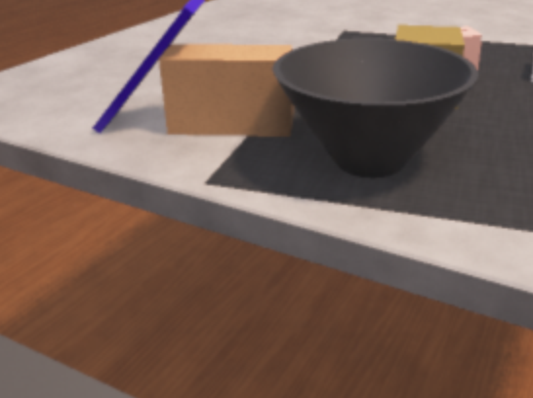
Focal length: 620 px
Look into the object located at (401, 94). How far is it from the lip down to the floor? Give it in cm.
7 centimetres
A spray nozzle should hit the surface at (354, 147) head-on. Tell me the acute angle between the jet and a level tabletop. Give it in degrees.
32°
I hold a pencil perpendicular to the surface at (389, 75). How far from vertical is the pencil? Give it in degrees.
59°
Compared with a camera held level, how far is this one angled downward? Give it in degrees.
31°
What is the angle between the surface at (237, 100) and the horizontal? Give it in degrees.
90°
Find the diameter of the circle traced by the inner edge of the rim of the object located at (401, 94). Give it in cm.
14 centimetres
